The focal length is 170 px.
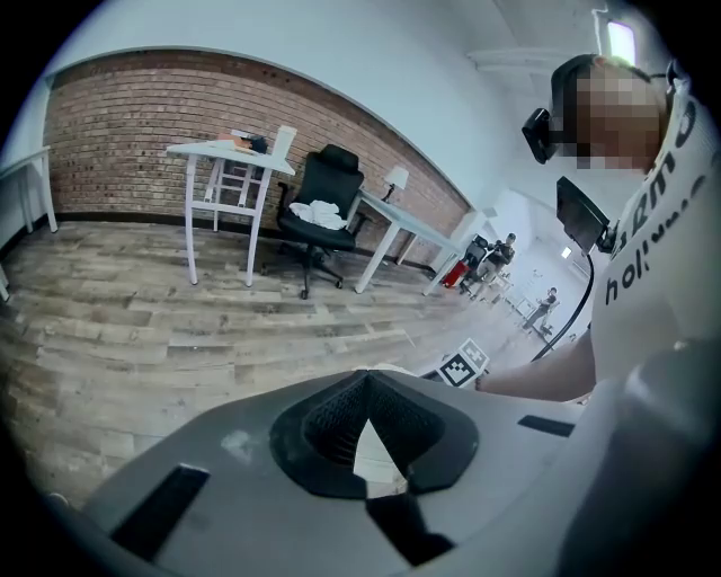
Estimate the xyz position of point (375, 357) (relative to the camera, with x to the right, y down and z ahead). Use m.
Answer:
(0.077, 0.452, 1.060)

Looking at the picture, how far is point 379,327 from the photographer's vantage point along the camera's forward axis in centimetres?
131.5

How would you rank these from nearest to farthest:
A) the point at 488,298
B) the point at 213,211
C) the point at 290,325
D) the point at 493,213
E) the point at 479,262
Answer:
the point at 290,325, the point at 213,211, the point at 493,213, the point at 479,262, the point at 488,298

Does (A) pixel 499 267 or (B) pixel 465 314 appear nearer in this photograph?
(B) pixel 465 314

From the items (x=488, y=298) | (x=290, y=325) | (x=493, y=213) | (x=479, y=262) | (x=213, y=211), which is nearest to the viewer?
(x=290, y=325)

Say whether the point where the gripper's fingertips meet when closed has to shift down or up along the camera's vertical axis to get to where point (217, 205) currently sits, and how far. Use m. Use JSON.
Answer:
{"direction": "up", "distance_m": 0.443}

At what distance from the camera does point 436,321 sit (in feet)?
6.006

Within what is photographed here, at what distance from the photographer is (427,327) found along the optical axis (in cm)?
164.4

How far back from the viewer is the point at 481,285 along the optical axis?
3314mm

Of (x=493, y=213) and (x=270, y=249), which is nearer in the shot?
(x=270, y=249)

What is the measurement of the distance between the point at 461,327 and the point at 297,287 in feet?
6.579

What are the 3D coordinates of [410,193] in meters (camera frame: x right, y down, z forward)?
(0.584, -1.189, 1.936)

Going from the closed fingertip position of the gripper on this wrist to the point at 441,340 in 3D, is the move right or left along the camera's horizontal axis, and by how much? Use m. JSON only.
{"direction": "right", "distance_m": 0.754}

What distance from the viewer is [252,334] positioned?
2.573 feet

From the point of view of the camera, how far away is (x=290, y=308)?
3.410 ft

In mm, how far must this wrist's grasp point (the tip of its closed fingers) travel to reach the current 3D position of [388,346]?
1154

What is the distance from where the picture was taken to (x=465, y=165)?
178.1cm

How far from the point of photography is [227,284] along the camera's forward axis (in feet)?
3.002

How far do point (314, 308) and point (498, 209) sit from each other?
3.331 m

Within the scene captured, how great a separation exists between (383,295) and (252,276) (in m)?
1.183

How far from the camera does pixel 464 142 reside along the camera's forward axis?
5.043 ft

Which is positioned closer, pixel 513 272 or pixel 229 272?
pixel 229 272

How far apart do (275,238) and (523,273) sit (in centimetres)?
622.6

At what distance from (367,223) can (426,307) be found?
4.056 ft

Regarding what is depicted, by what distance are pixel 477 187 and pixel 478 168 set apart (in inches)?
12.53

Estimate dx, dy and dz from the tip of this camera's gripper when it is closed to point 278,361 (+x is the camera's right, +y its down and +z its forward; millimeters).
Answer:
(-425, 306, 641)

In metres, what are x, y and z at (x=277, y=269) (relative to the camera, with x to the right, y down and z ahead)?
(-0.680, -0.145, 1.261)
